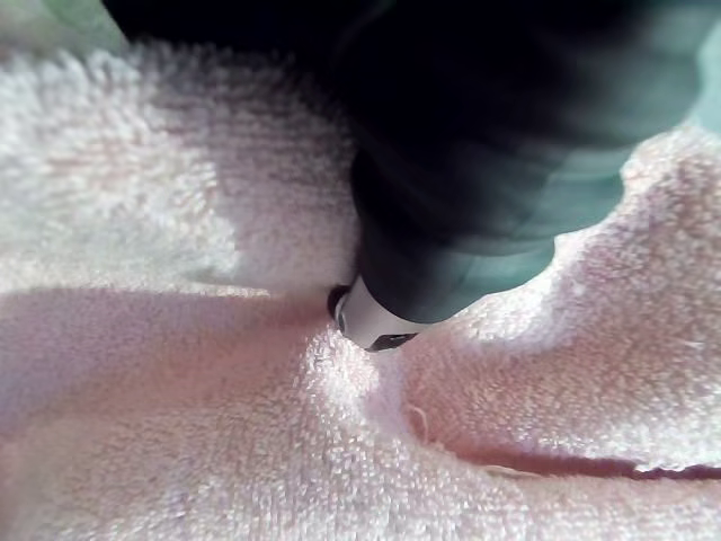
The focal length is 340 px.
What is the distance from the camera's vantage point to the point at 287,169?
3.41 inches

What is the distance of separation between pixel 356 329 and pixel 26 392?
0.10m

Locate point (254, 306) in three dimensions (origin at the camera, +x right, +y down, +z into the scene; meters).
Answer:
(-0.035, 0.007, 0.103)

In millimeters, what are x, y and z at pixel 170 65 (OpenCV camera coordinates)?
(-43, -47, 73)

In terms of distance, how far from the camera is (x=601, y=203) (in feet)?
0.20

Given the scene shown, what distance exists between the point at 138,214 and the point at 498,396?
0.353 ft

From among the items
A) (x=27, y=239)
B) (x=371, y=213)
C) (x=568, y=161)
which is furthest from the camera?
(x=27, y=239)

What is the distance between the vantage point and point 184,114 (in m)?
0.08

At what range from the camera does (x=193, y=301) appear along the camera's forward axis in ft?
0.35

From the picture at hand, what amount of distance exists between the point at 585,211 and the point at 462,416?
0.06 meters

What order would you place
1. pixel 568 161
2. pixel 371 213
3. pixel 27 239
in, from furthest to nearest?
1. pixel 27 239
2. pixel 371 213
3. pixel 568 161

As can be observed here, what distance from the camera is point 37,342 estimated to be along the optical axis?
10.6cm

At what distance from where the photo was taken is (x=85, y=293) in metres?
0.11

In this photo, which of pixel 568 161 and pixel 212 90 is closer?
pixel 568 161

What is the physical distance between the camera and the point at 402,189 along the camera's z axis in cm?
6.4

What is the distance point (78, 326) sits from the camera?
109mm

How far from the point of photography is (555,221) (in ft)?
0.20

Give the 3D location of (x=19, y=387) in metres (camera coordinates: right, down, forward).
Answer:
(-0.106, 0.032, 0.102)

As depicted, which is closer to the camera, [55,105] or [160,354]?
[55,105]

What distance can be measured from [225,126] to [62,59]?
0.03 metres

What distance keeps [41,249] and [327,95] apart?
0.10 metres

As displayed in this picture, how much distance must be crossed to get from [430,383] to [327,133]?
0.235ft

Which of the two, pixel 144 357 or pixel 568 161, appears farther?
pixel 144 357
